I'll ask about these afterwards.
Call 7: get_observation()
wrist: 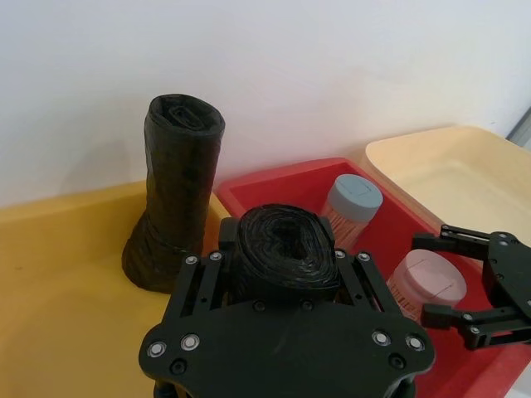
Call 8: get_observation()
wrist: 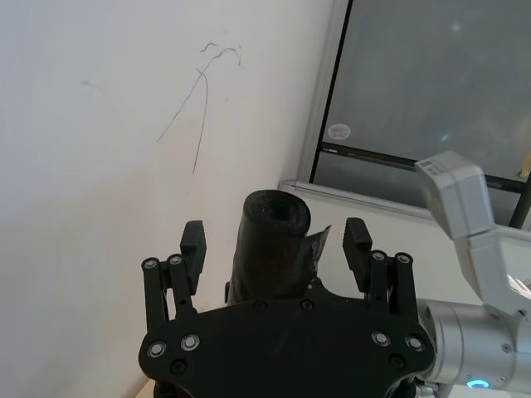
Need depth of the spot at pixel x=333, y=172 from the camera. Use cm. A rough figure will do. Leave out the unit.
116
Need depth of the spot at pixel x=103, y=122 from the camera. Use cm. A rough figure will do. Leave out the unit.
23
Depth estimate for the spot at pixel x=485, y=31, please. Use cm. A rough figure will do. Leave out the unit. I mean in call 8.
96
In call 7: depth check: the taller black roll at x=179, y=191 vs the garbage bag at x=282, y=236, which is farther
taller black roll
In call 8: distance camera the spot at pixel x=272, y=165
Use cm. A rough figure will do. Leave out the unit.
77
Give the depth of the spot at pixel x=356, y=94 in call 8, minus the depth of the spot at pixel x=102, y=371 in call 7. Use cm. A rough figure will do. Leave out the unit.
85
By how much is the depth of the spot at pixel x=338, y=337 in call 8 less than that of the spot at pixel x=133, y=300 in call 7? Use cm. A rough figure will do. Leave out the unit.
15
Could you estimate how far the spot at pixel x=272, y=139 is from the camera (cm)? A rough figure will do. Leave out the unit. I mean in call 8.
71
